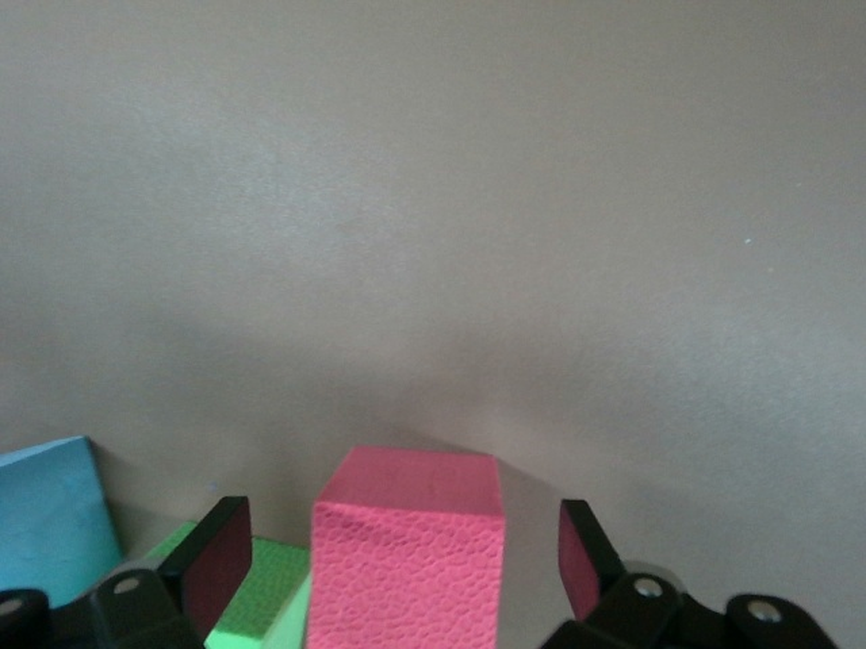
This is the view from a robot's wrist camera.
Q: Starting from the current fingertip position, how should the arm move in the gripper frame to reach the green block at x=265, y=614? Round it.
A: Left 5 centimetres, then down 4 centimetres, then forward 2 centimetres
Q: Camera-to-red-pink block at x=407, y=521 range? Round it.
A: 16 centimetres
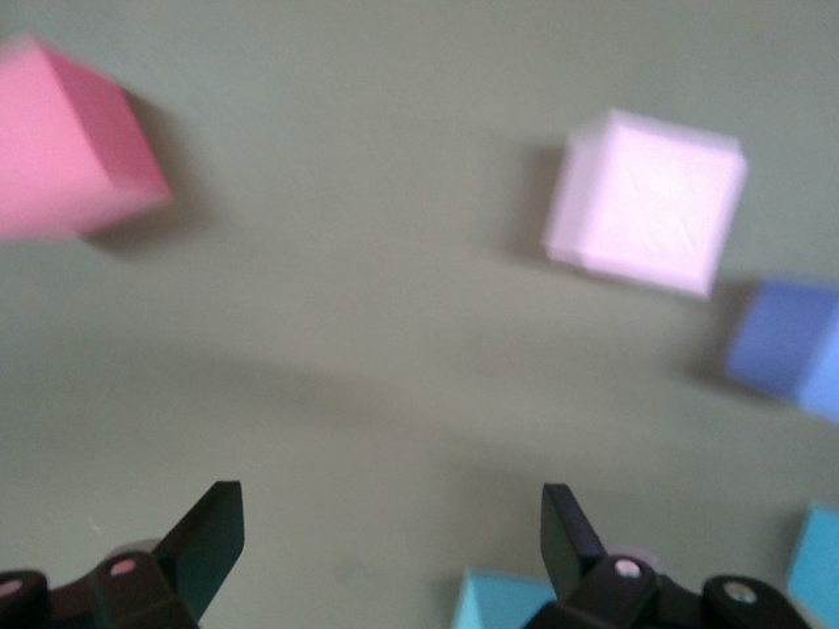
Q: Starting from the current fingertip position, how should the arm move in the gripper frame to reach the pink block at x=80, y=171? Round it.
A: Left 13 centimetres, then up 12 centimetres, then forward 6 centimetres
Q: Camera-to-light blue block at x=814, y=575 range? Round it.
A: 31 centimetres
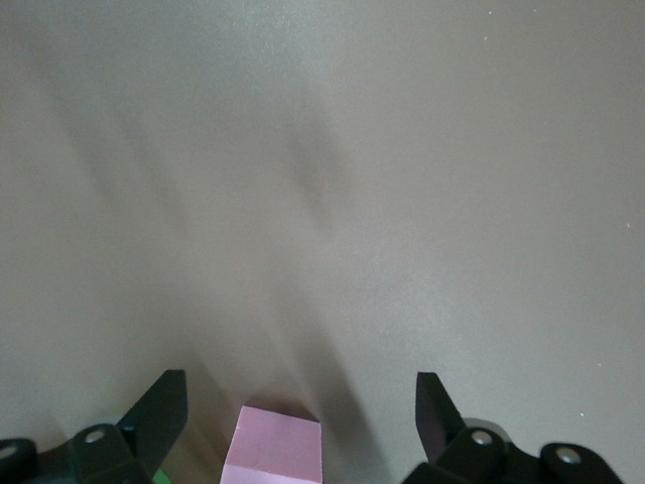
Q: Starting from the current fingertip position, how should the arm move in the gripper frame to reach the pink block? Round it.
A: Left 2 centimetres, then down 8 centimetres, then forward 9 centimetres
